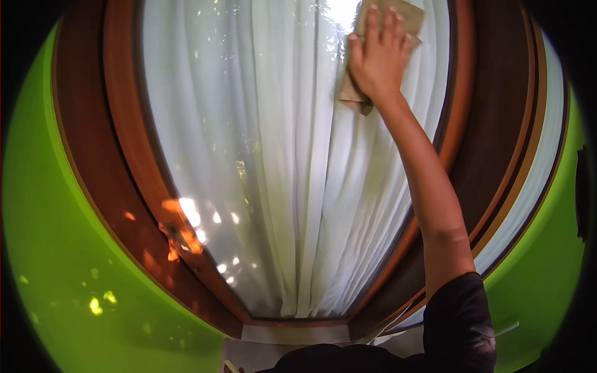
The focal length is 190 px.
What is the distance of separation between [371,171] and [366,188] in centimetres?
4.5

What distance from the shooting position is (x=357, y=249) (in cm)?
58.9

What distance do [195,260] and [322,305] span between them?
2.571 feet

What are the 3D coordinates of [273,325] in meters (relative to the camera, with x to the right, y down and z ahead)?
(-0.175, 0.971, 1.167)

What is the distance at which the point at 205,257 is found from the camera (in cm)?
58.1

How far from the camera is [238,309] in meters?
0.94

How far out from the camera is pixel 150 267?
431 mm

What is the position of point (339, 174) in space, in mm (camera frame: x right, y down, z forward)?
(93, -42, 414)

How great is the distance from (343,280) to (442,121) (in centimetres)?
72.0

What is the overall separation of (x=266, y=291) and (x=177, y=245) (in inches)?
22.88

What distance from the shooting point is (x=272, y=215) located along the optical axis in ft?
1.65

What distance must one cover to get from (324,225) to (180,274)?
541mm

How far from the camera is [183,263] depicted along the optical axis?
0.59 metres

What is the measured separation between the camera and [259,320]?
114.8 centimetres

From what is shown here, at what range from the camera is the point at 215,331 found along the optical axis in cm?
100.2

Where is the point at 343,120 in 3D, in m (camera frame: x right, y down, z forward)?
(0.087, -0.138, 0.335)

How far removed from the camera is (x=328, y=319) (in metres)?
1.10
